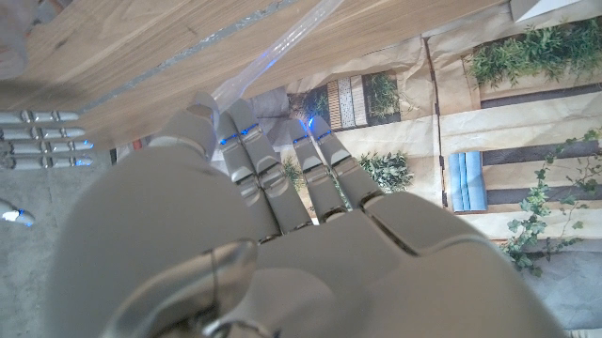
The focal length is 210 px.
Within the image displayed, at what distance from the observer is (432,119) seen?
18.18 inches

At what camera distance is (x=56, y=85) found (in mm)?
383

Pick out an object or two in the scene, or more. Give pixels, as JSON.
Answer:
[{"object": "pipette", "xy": [277, 52]}]

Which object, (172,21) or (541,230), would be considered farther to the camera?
(541,230)

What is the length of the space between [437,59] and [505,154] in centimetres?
23.0

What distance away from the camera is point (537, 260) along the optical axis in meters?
0.429

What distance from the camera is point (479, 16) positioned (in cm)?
44.6

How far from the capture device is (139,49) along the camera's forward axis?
33.7 centimetres

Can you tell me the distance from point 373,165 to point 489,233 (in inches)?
10.43

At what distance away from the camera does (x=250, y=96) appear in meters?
0.613

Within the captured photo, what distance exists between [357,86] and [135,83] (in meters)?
0.484

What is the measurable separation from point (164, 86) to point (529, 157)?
0.770m

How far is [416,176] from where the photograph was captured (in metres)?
0.481

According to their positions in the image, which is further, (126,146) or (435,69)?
(126,146)

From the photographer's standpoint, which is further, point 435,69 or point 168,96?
point 168,96

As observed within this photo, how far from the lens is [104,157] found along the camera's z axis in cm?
83.8

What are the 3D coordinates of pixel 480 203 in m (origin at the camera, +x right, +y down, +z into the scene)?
(0.389, 0.058, 0.445)

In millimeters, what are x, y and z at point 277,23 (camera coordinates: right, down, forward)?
(-30, -228, 349)
